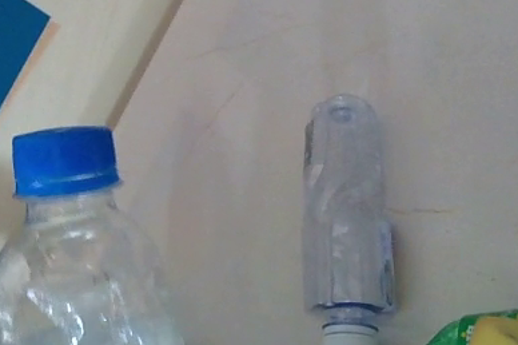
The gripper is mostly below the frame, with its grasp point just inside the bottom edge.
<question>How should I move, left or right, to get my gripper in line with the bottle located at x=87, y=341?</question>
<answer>Left.</answer>
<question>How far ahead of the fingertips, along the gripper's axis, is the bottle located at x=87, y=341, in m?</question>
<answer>0.037 metres.</answer>
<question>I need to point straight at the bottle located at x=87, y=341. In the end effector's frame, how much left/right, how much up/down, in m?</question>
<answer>Left: 0.033 metres and down: 0.039 metres.</answer>
